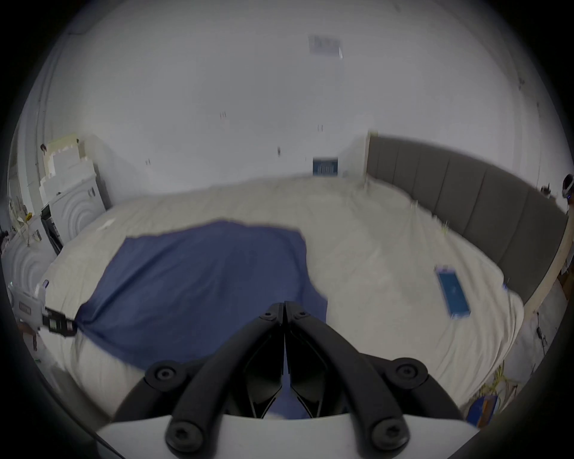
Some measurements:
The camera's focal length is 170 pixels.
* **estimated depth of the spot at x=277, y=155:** 1018 mm
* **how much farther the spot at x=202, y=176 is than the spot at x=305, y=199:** 342 mm
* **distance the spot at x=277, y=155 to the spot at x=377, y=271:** 924 mm
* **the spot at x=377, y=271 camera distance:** 343 mm
